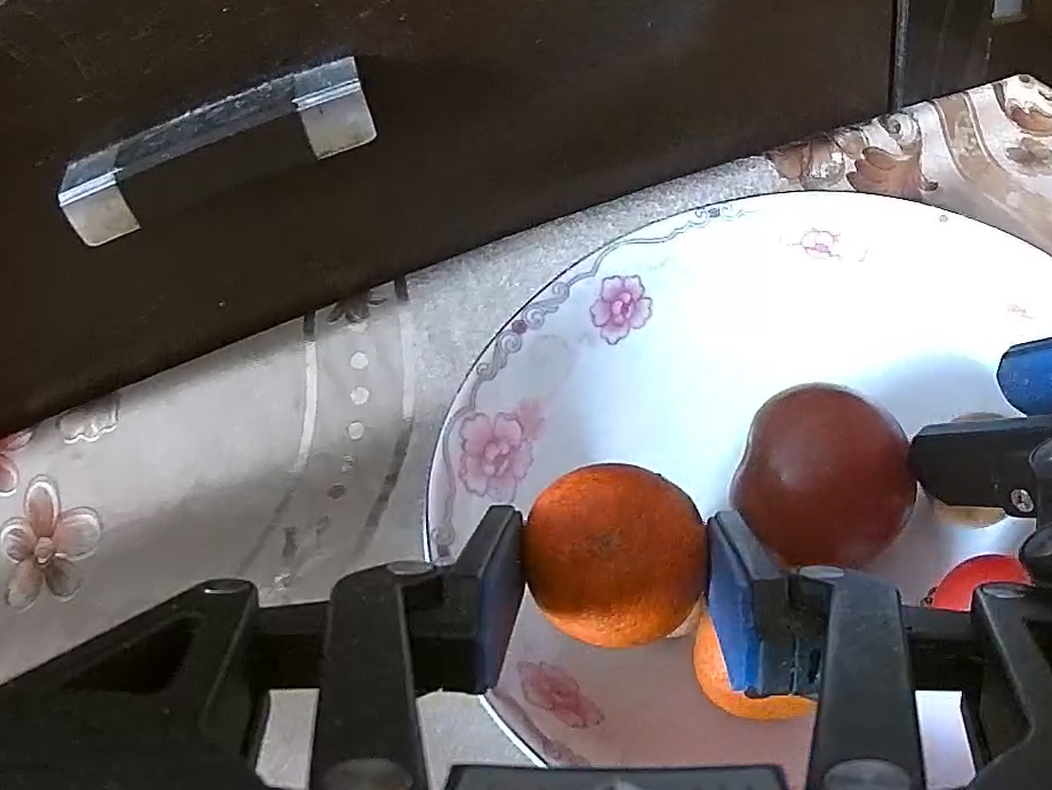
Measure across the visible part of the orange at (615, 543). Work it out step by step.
Real size ≈ 3.3 cm
Edge pixels: (615, 463), (615, 648)
Size in the image = 648 − 463 = 185 px
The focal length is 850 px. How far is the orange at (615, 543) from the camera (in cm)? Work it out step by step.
Depth = focal length × real size ÷ size in the image = 850 × 3.3 ÷ 185 = 15.2 cm
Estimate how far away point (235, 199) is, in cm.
23.2
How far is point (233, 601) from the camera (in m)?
0.091
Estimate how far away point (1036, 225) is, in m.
0.274
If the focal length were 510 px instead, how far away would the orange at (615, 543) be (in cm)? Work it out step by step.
Depth = focal length × real size ÷ size in the image = 510 × 3.3 ÷ 185 = 9.1 cm
